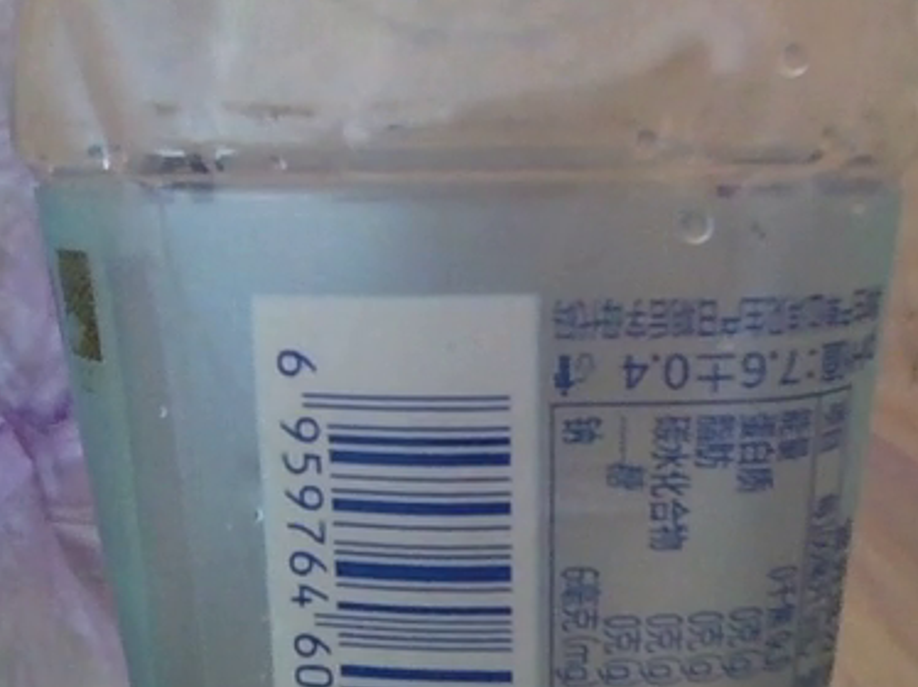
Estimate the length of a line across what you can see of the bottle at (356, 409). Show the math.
Real span ~ 4.6 cm
Opposite edges: (79, 409), (867, 409)
Span in the image = 867 - 79 = 788 px
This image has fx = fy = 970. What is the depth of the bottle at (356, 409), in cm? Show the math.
Distance from the camera = focal length * real span / span in the image = 970 * 4.6 / 788 = 5.7 cm
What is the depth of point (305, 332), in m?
0.05
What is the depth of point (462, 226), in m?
0.05
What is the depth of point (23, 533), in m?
0.14
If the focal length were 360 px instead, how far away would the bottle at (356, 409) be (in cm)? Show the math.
Distance from the camera = focal length * real span / span in the image = 360 * 4.6 / 788 = 2.1 cm
